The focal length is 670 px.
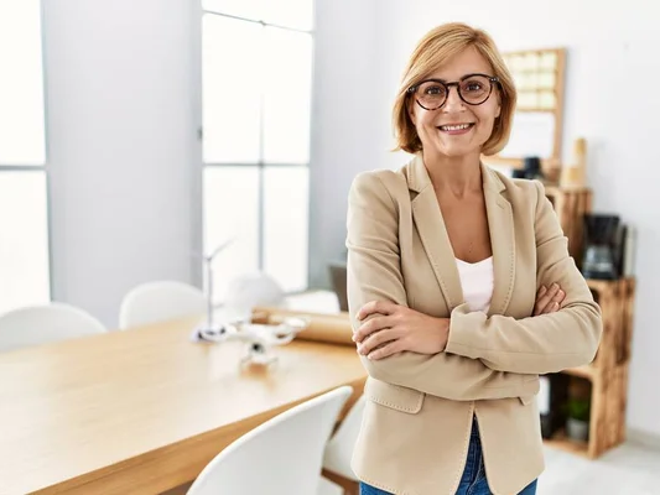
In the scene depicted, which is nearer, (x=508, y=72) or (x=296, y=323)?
(x=508, y=72)

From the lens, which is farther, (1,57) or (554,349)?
(1,57)

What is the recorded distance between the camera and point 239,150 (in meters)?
3.92

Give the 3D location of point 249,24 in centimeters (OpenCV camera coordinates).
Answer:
(-46, -127, 385)

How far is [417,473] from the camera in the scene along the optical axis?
1.17 metres

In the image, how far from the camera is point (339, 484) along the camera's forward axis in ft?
6.93

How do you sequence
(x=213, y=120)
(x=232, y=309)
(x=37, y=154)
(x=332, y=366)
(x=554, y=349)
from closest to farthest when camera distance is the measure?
(x=554, y=349), (x=332, y=366), (x=232, y=309), (x=37, y=154), (x=213, y=120)

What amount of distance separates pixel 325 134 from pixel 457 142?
3.13 meters

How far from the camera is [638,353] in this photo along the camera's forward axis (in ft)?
11.0

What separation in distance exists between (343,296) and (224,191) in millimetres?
1129

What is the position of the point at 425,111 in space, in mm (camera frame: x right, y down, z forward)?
(180, -256, 1271)

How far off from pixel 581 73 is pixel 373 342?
2706mm

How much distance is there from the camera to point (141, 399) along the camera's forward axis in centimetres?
182

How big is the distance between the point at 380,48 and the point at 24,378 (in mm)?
3218

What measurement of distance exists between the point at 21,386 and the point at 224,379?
1.82 feet

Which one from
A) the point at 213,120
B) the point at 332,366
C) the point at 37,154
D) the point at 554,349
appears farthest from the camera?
the point at 213,120

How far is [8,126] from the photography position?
3.02m

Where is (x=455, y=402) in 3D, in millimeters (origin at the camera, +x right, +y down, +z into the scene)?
(221, 275, 1189)

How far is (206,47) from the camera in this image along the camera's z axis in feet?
12.0

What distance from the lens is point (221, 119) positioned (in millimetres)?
3781

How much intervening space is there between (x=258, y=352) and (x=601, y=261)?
185cm

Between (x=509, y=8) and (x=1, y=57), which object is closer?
(x=1, y=57)

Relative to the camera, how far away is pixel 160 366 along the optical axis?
6.87 ft
